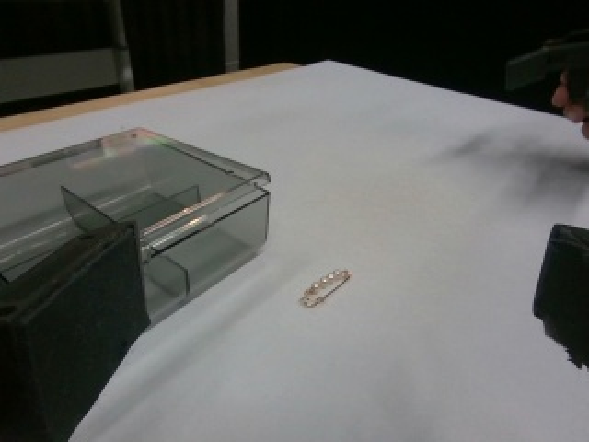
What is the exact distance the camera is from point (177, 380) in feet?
0.581

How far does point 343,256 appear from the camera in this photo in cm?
25.6

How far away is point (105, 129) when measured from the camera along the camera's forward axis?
1.318 ft

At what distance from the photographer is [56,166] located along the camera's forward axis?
243 mm

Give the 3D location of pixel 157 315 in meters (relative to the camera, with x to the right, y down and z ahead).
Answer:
(-0.069, 0.047, 0.201)

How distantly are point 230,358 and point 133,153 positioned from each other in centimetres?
16.5

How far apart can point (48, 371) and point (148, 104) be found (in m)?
0.466

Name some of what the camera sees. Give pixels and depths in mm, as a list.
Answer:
- pin [326,288]: 231 mm
- box [80,216]: 258 mm

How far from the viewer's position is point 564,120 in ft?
1.727

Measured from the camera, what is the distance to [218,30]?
7.842 feet

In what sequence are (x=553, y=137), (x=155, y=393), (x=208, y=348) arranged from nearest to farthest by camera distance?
(x=155, y=393)
(x=208, y=348)
(x=553, y=137)

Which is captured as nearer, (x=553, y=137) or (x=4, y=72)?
(x=553, y=137)

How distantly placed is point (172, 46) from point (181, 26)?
0.397 feet

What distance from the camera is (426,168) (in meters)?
0.373

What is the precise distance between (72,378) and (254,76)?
65.2 centimetres

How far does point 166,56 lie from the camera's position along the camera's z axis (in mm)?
2222

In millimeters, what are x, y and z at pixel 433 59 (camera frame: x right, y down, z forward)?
(325, -376, 924)

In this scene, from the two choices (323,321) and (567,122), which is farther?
(567,122)
